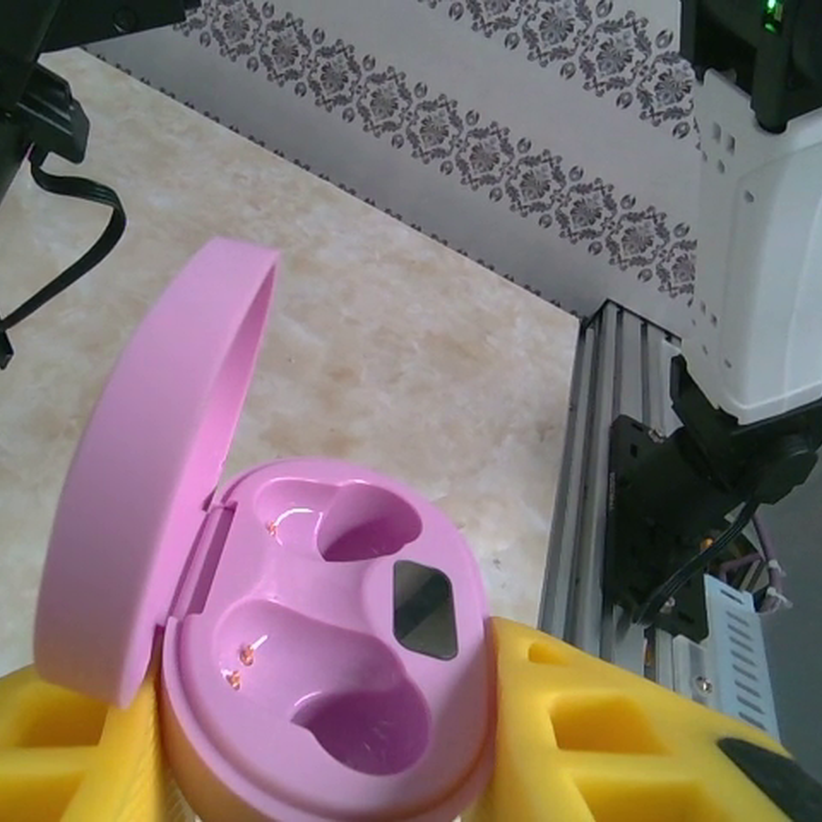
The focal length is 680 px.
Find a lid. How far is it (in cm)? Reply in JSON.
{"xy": [158, 435], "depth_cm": 6.1}
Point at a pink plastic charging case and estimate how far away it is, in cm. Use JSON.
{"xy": [279, 583], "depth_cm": 8.3}
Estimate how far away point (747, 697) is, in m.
0.41
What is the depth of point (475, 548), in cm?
41.4
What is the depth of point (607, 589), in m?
0.43
